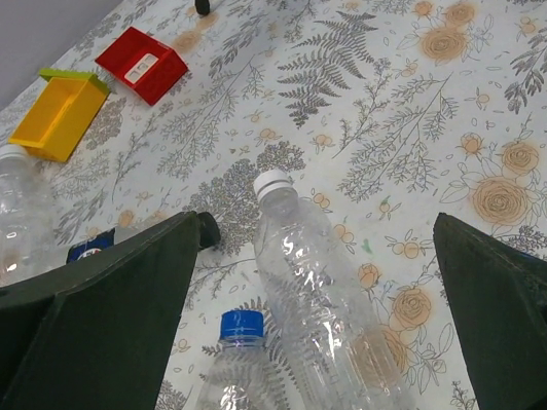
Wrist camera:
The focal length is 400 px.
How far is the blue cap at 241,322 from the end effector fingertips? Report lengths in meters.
0.160m
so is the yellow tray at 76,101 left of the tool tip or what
yes
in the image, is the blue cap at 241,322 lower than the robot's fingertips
yes
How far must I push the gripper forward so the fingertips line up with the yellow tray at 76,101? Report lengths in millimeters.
278mm
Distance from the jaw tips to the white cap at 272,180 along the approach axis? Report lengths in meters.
0.119m
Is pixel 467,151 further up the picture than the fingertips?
yes
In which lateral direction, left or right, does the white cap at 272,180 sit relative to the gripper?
left
